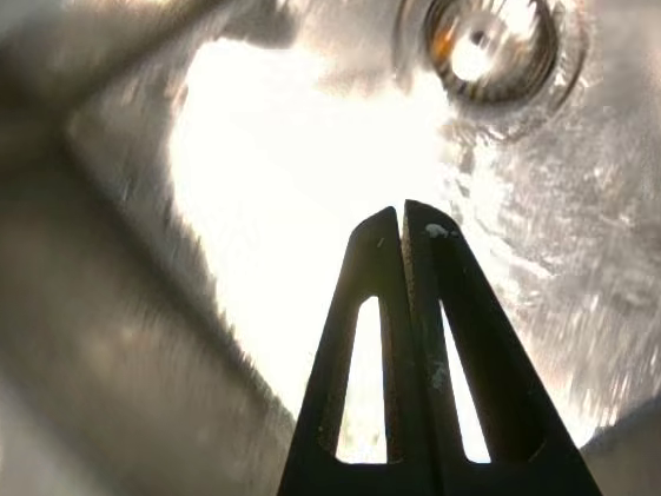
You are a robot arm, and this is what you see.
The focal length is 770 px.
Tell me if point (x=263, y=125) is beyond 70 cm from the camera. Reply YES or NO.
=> NO
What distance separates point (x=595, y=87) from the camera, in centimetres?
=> around 47.0 cm
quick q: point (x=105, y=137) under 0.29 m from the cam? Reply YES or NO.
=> NO
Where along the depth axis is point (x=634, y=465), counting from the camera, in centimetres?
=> around 48.6 cm
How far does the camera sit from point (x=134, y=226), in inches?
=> around 18.4 in
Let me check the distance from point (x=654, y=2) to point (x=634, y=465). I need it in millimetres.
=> around 291 mm
